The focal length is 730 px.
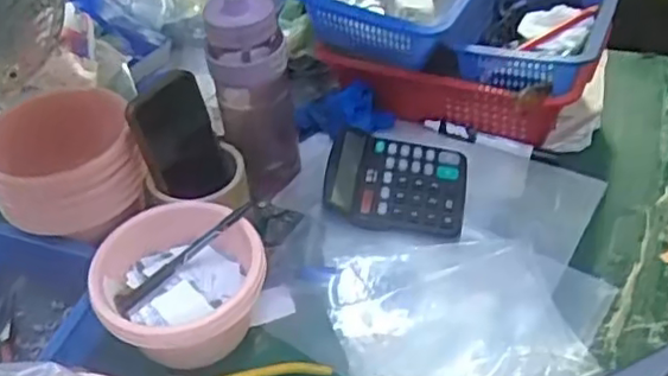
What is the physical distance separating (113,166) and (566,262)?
0.46 metres

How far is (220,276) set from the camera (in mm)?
683

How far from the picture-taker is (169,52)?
1005mm

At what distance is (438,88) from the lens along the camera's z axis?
849 mm

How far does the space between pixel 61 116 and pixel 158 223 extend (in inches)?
6.87

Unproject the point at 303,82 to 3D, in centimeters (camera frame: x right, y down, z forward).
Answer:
(-4.3, -14.7, 102.1)

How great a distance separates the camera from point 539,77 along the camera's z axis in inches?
31.17

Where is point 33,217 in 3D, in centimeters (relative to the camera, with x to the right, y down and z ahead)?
(-29.2, 2.9, 69.8)

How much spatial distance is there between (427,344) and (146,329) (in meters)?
0.26

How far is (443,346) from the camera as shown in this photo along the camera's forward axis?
0.68 m

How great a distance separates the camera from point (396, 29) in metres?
0.81

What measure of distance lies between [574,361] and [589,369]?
13mm

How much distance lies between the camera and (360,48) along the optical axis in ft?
2.82

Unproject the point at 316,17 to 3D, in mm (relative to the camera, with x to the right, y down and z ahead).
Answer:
(-21, -196, 841)

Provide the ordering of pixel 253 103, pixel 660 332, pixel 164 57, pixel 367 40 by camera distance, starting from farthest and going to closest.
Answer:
pixel 164 57
pixel 367 40
pixel 253 103
pixel 660 332

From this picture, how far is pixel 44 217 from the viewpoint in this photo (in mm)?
699

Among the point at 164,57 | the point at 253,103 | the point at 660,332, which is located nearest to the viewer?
the point at 660,332

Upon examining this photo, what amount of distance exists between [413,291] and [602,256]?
7.80 inches

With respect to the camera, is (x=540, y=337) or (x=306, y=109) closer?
(x=540, y=337)

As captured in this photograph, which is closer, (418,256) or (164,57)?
(418,256)

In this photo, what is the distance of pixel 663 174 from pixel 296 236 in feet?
1.40

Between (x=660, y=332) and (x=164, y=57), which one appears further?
(x=164, y=57)

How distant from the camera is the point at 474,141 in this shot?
884 mm
